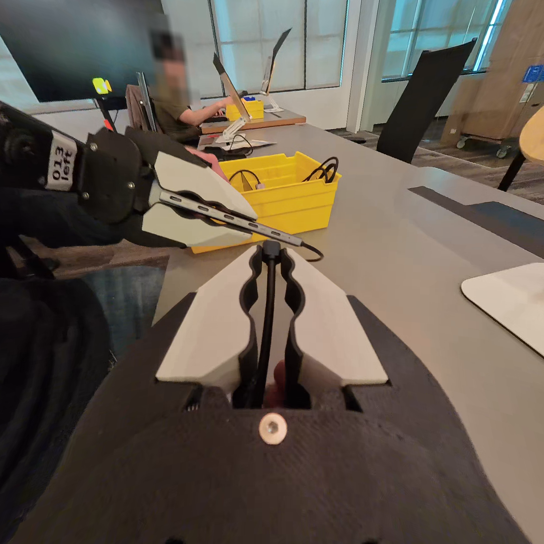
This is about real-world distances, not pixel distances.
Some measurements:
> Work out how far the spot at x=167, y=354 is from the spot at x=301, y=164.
Just about 21.4 inches.
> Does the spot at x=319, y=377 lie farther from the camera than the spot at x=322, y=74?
nope
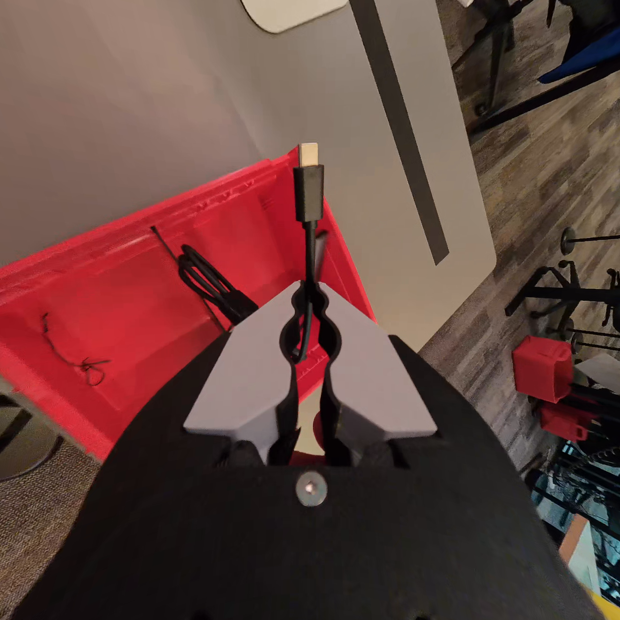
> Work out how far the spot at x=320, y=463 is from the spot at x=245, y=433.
Just about 3.7 inches.
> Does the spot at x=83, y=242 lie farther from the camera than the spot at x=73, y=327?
nope
